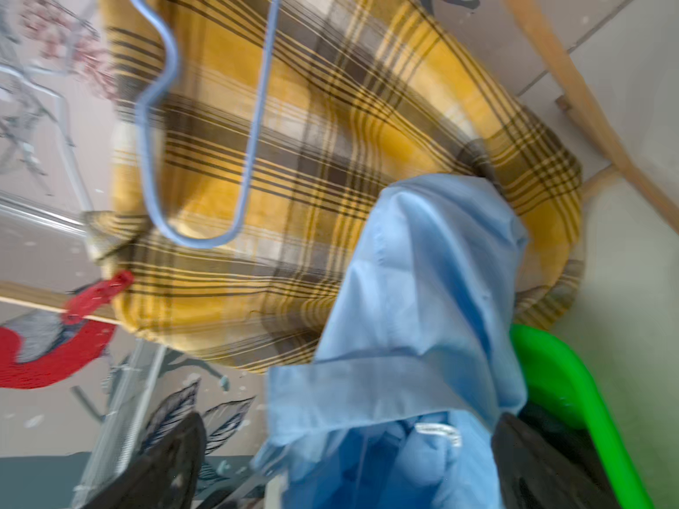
Q1. which way do i move the gripper sideways to line up with the green basket at (x=560, y=381)?
A1. right

Q2. Determine whether the green basket at (x=560, y=381) is down or up from the red clothespin at (x=98, y=294) in the image.
A2. down

Q3. State whether the red clothespin at (x=98, y=294) appears to the right or left of the fingertips in the image.
A3. left

